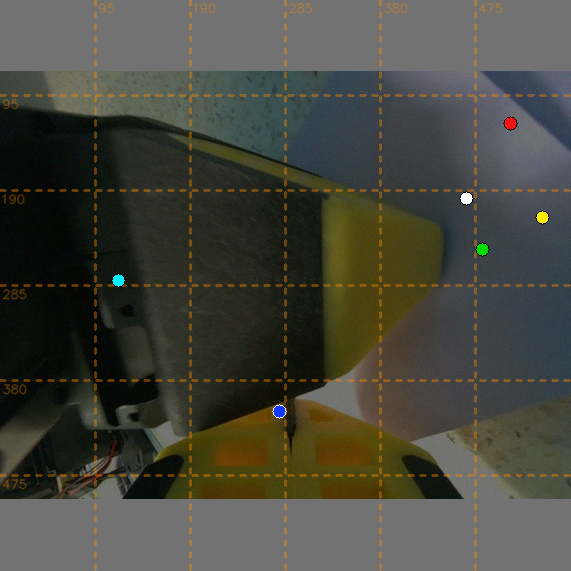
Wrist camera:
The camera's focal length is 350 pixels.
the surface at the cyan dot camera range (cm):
6.4
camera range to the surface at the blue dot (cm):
8.1
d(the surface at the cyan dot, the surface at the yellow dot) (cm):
8.3
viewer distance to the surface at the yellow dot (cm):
6.9
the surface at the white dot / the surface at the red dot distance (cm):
1.6
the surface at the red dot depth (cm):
7.0
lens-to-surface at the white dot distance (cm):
7.9
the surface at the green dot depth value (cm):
7.8
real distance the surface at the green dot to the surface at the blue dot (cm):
5.9
